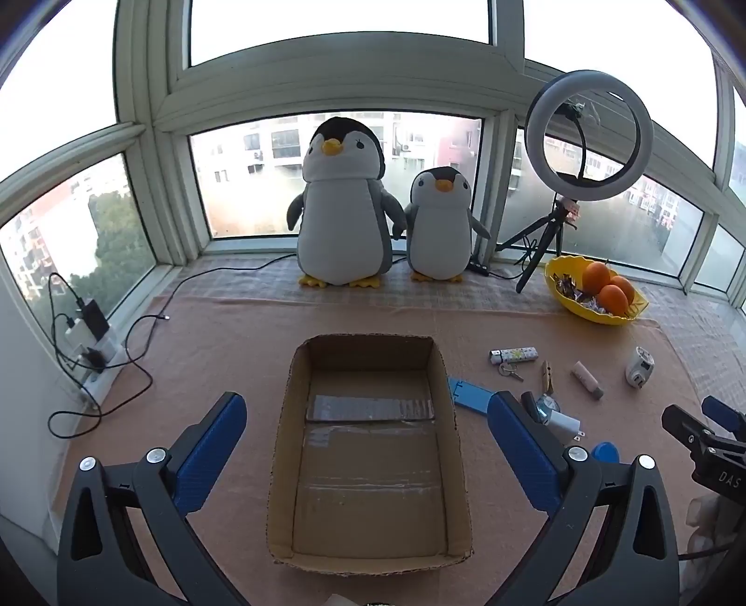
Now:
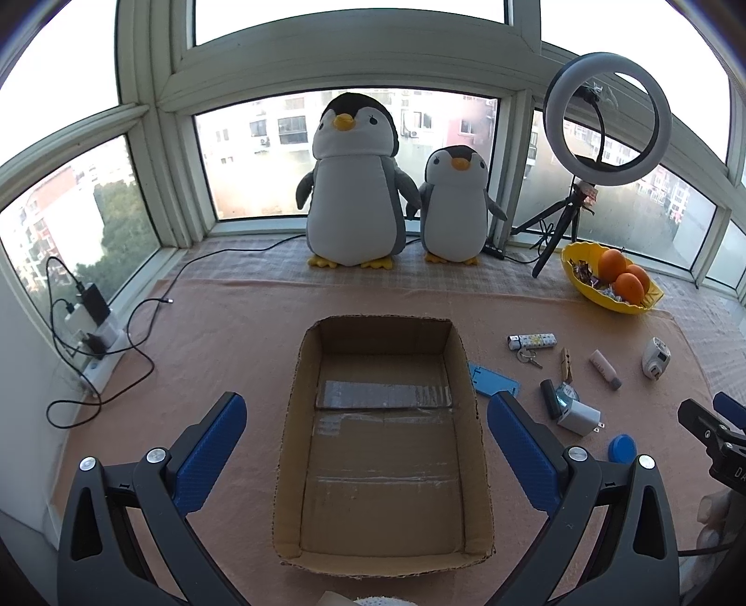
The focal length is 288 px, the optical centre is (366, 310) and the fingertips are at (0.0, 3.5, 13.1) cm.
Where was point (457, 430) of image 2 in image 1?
[438, 441]
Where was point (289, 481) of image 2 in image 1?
[282, 487]
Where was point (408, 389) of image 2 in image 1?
[392, 403]
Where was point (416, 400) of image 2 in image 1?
[400, 413]
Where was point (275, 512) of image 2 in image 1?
[268, 515]
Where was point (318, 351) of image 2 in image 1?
[308, 368]
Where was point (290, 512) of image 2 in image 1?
[283, 516]
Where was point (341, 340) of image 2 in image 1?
[329, 357]
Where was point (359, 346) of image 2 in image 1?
[347, 363]
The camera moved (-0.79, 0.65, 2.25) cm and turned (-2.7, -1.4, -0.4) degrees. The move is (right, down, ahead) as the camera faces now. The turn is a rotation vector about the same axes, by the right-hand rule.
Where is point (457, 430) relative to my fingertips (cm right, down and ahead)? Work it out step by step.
Match in image 1: (438, 441)
Lens distortion: too large to triangulate
Depth ~ 27.6 cm
Right of the camera ~ 9.7 cm
Down from the camera ~ 12.8 cm
Offset = (right, down, depth) - fingertips = (9.7, 12.8, 27.6) - (0.0, 3.5, 13.1) = (9.7, 9.3, 14.5) cm
Between the fingers? no
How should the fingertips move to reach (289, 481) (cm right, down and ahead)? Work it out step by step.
Match in image 1: (282, 487)
Lens distortion: too large to triangulate
Depth ~ 21.3 cm
Right of the camera ~ -6.7 cm
Down from the camera ~ 14.9 cm
Offset = (right, down, depth) - fingertips = (-6.7, 14.9, 21.3) - (0.0, 3.5, 13.1) = (-6.7, 11.4, 8.2) cm
Between the fingers? no
